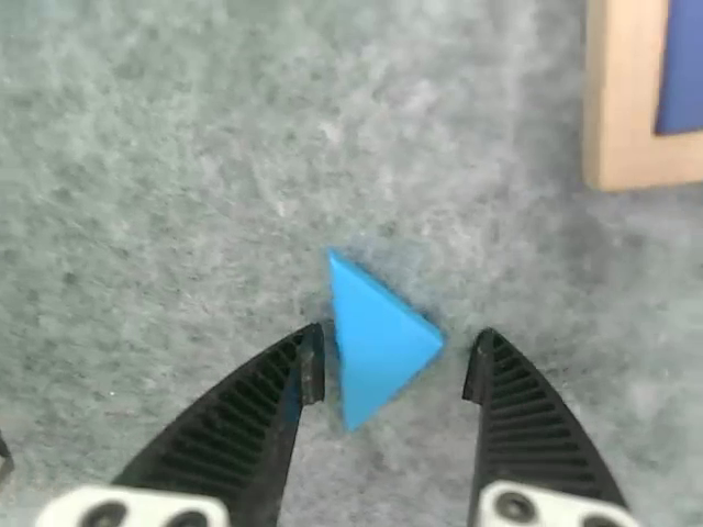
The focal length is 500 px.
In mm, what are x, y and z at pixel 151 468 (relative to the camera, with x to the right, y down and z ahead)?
(-32, 34, 81)

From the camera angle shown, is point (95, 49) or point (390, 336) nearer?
point (95, 49)

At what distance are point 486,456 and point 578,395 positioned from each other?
0.226ft

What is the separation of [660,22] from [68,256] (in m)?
0.13

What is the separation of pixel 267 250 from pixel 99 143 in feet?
0.13

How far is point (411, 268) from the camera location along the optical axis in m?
0.12

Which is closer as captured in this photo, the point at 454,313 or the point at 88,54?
the point at 88,54

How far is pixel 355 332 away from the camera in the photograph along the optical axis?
0.376 ft

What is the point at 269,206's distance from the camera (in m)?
0.11

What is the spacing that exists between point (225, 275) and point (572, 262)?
0.08 metres

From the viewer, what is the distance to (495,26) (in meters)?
0.10

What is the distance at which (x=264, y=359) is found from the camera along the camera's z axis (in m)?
0.11

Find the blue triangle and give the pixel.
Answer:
(378, 335)

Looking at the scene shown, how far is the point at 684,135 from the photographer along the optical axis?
9.5 centimetres

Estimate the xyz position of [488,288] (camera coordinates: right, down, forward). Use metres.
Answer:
(0.035, 0.008, 0.123)

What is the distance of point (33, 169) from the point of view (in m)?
0.10

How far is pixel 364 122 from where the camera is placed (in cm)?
10.2

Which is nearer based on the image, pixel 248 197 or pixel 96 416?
pixel 248 197
